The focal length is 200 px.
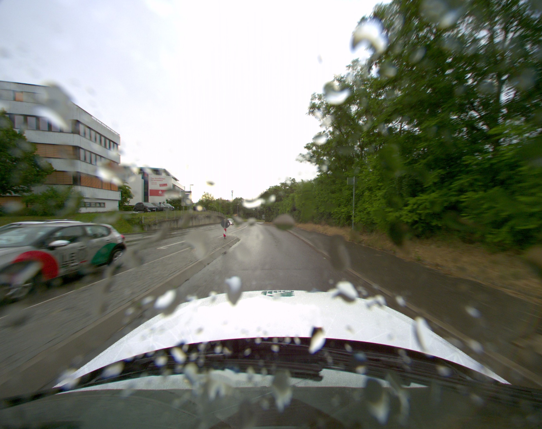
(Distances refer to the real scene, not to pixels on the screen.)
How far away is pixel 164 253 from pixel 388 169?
10109mm

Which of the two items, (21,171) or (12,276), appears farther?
(21,171)

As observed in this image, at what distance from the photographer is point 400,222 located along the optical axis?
786 cm

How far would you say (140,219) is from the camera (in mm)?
24522

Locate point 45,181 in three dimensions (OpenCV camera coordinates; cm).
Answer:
(-2476, -342, 2190)

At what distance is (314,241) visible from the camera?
35.5 ft

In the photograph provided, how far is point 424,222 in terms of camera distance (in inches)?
280

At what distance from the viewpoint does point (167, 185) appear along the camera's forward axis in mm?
58405

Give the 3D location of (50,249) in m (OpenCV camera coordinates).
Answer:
(-4.93, 0.78, 4.45)

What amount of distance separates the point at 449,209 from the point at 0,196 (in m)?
34.6

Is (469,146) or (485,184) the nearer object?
(485,184)

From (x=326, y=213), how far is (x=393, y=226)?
9.75m

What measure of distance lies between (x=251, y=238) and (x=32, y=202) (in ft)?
75.6

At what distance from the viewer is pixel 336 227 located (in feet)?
51.5

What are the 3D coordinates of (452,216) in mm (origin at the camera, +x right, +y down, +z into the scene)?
(5453, 84, 6229)

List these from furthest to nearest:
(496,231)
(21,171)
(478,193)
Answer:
(21,171) > (478,193) > (496,231)

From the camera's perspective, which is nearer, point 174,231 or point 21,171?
point 21,171

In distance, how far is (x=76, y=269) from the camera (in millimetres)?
5013

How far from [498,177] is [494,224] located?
1.16 metres

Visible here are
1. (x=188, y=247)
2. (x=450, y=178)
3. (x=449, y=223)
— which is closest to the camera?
(x=449, y=223)

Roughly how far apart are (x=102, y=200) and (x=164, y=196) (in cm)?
2800

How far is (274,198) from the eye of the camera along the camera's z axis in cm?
5752

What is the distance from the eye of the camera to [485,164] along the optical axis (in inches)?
199
